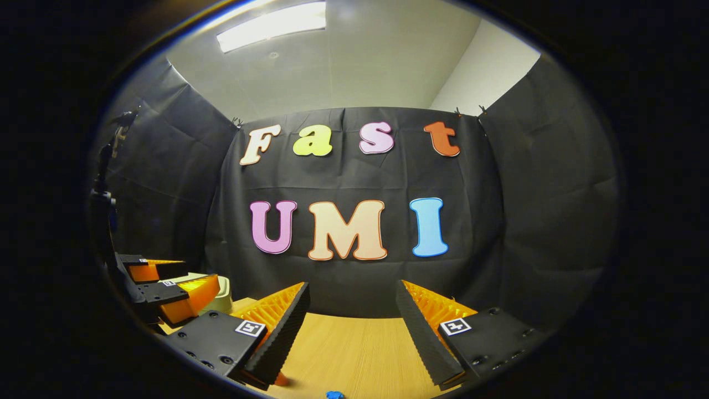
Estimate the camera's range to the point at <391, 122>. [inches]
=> 36.0 in
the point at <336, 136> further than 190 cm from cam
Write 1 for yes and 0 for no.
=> 0
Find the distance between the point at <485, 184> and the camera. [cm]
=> 69.6 cm
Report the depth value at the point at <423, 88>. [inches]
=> 70.7 in
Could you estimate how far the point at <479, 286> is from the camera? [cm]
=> 61.0 cm
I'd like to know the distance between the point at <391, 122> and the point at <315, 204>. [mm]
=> 692 mm
